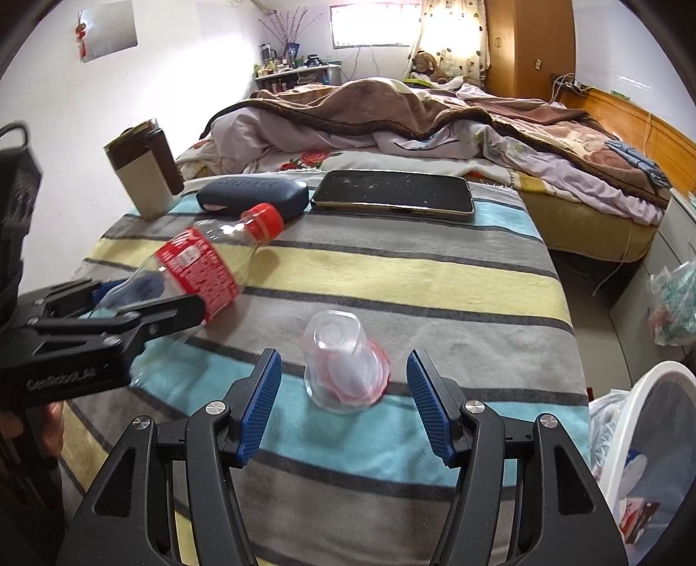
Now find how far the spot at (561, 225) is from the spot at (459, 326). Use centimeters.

About 67.0 cm.

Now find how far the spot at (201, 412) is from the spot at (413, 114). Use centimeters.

About 85.1 cm.

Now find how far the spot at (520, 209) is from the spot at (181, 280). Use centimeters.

About 30.5 cm.

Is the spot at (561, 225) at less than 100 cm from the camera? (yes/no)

Yes.

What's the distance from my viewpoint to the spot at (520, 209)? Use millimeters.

About 228 mm.

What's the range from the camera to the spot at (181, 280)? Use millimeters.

About 133 mm.

